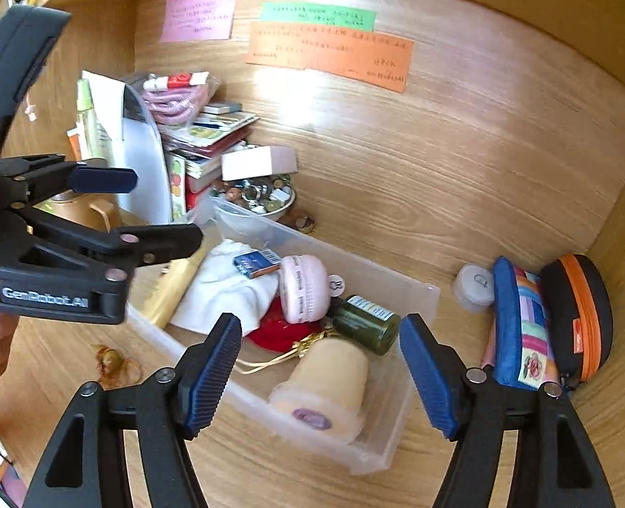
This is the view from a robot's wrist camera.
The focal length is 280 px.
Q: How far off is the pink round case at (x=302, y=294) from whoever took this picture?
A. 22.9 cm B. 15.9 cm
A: A. 22.9 cm
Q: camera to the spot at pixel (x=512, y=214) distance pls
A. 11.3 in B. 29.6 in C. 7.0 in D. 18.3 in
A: A. 11.3 in
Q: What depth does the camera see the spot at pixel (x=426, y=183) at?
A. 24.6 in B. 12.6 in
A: B. 12.6 in
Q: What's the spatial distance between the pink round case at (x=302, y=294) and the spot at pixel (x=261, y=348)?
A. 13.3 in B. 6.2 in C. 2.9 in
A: C. 2.9 in
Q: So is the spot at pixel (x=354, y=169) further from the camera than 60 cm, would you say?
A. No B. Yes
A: A. No
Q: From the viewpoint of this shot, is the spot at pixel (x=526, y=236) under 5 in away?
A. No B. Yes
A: A. No
